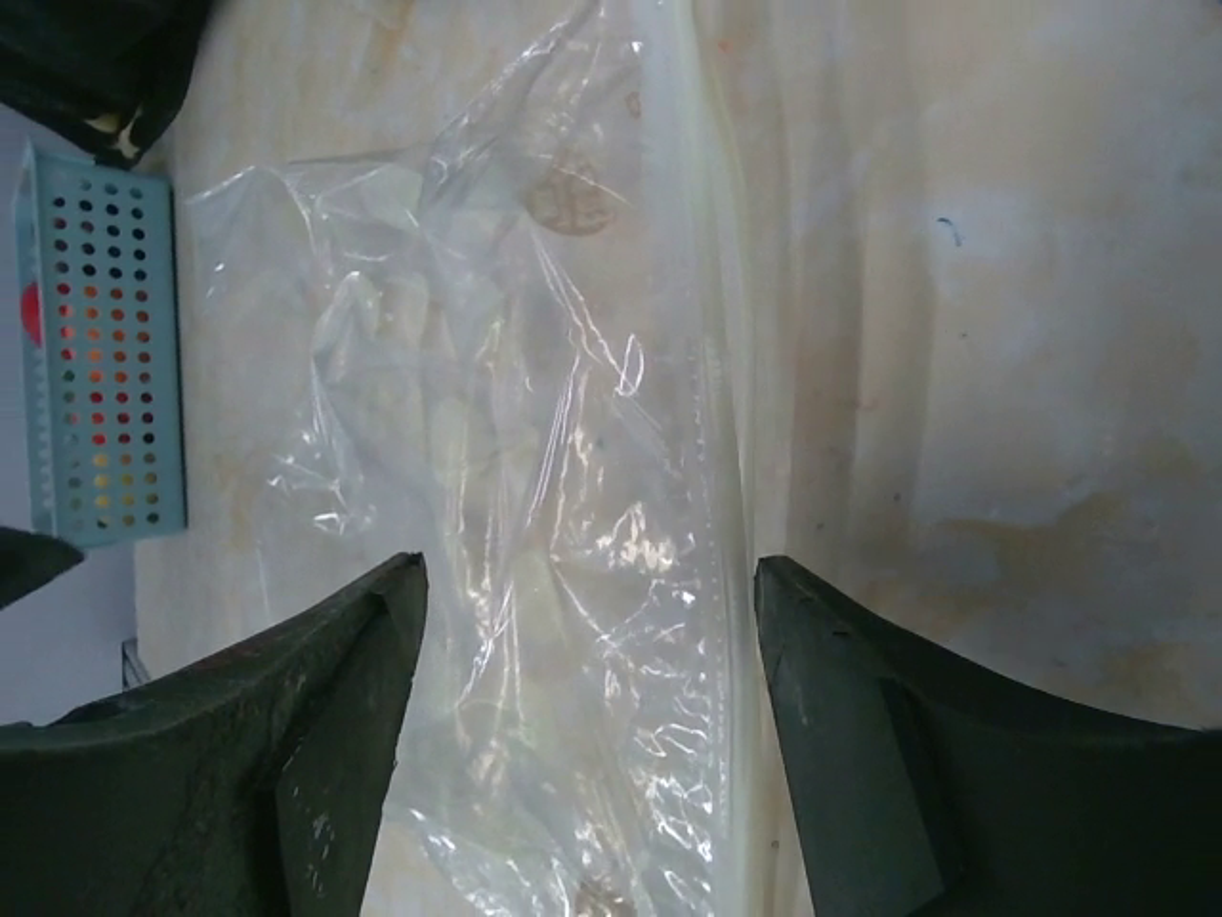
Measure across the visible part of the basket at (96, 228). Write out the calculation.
True size: about 26.5 cm
Edge pixels: (90, 165), (110, 541)
Apparent size = sqrt((110 - 90)^2 + (541 - 165)^2) = 377 px
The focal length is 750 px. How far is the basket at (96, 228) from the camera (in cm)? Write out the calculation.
Distance from the camera = focal length * true size / apparent size = 750 * 26.5 / 377 = 52.7 cm
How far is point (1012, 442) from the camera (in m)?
0.127
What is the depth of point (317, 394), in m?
0.361
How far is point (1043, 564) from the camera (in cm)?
12.4
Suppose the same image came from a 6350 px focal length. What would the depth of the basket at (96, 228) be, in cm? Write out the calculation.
Distance from the camera = focal length * true size / apparent size = 6350 * 26.5 / 377 = 446.4 cm
